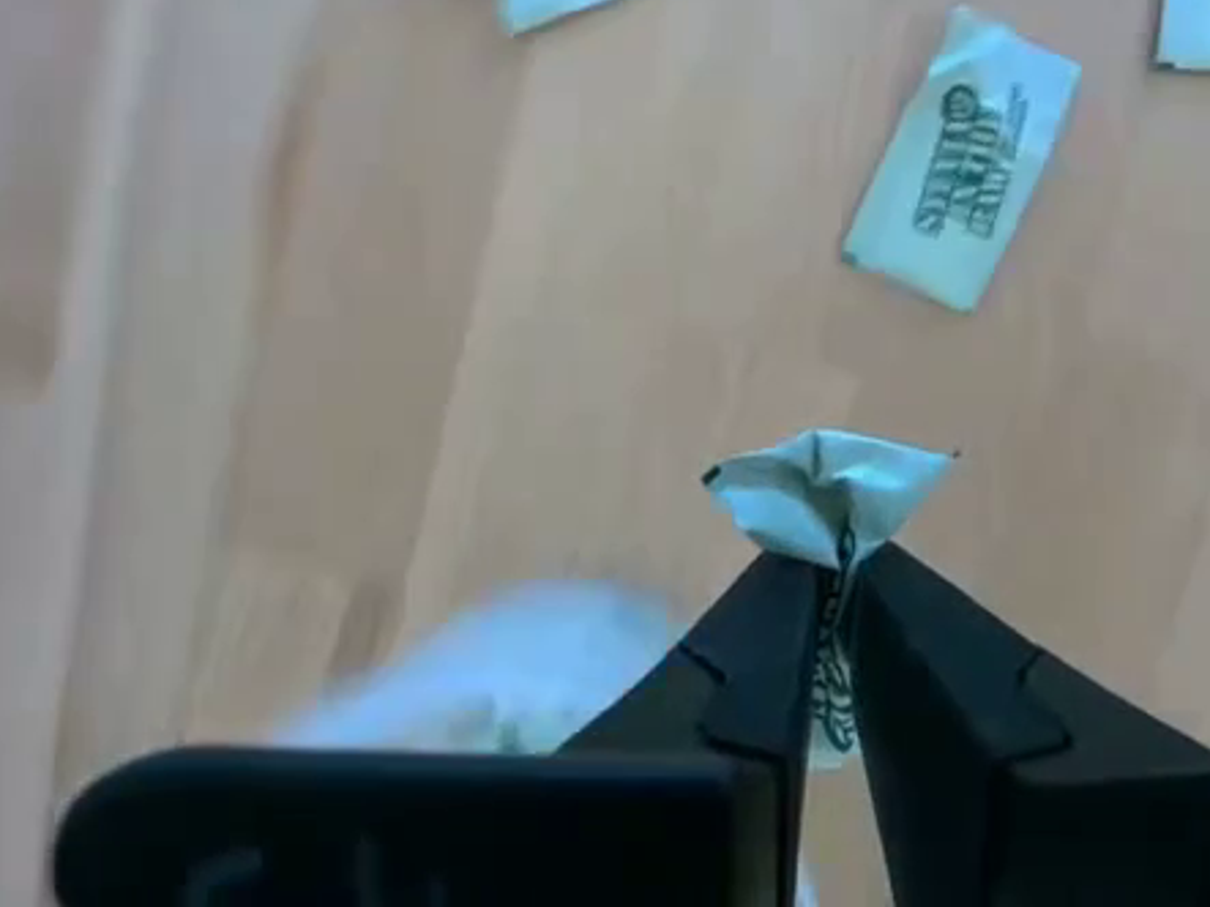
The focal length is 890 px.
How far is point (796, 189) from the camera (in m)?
0.204
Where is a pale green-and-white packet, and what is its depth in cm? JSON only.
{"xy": [823, 495], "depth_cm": 11.6}
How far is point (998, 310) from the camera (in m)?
0.209
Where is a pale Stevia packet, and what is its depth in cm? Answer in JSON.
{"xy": [973, 140], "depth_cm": 20.3}
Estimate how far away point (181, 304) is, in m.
0.206
